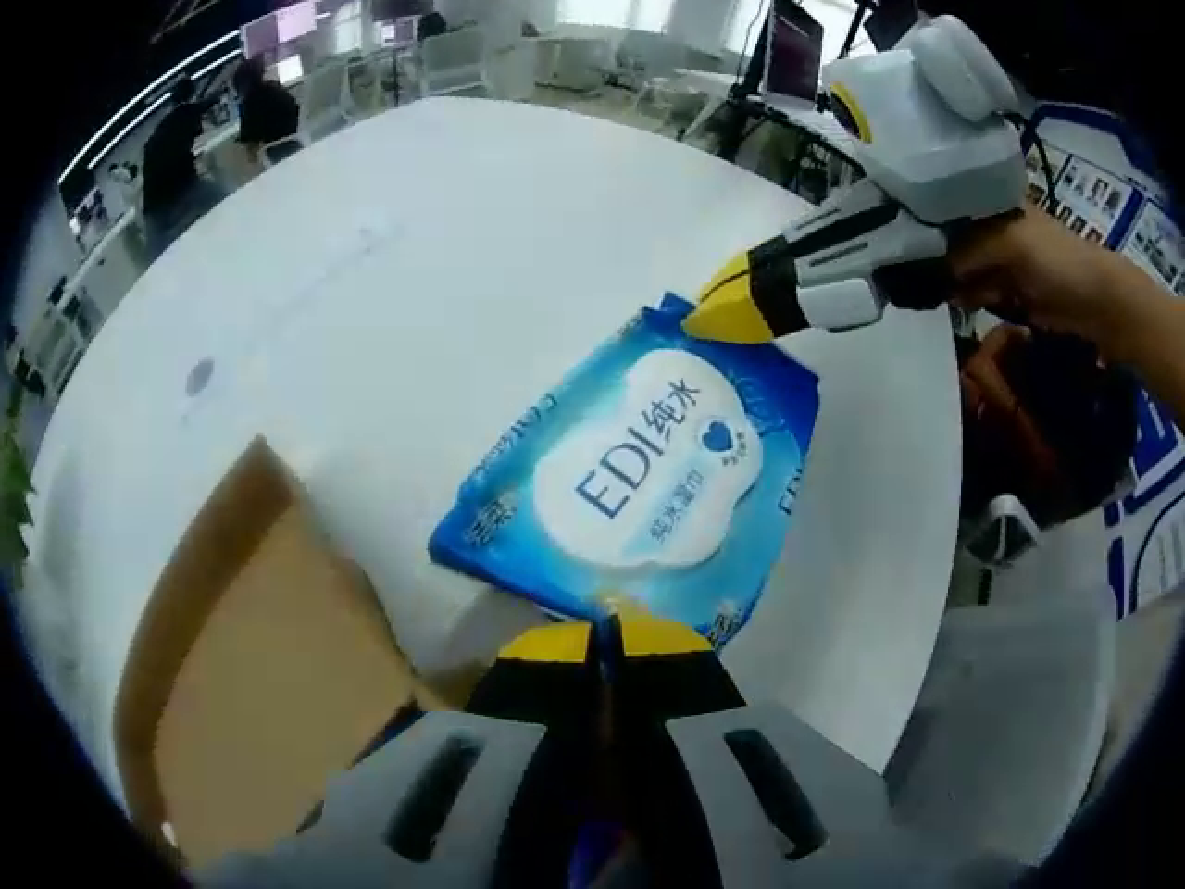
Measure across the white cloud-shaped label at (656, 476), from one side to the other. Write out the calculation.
Real size ~ 7.3 cm
Edge pixels: (592, 413), (722, 540)
Apparent size = sqrt((722 - 592)**2 + (540 - 413)**2) = 182 px
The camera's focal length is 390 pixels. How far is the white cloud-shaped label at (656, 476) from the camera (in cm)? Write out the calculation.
Depth = focal length * real size / apparent size = 390 * 7.3 / 182 = 15.6 cm
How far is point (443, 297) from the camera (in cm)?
25.7
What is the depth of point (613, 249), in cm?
30.4
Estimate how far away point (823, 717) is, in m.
0.152
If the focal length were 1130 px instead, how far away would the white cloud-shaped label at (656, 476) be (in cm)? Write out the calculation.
Depth = focal length * real size / apparent size = 1130 * 7.3 / 182 = 45.3 cm
